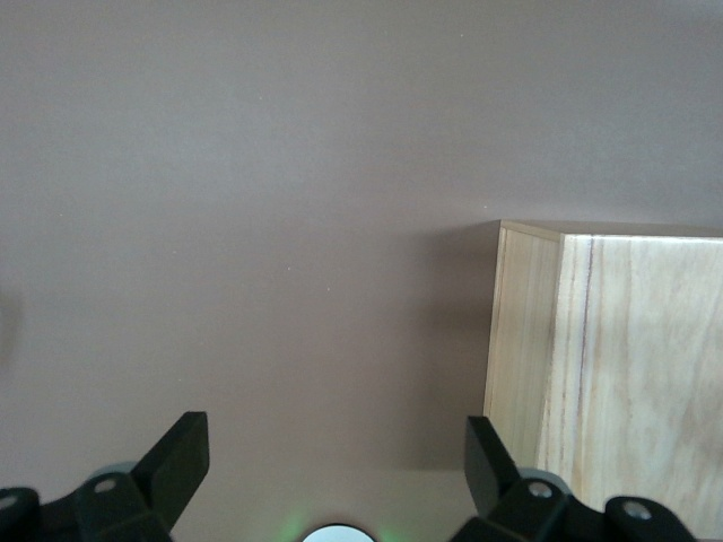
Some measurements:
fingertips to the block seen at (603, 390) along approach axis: 0.29 m
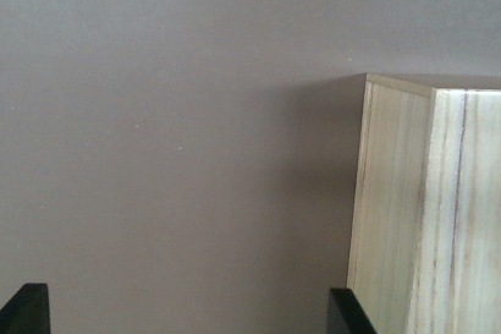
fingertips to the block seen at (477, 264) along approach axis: 0.29 m
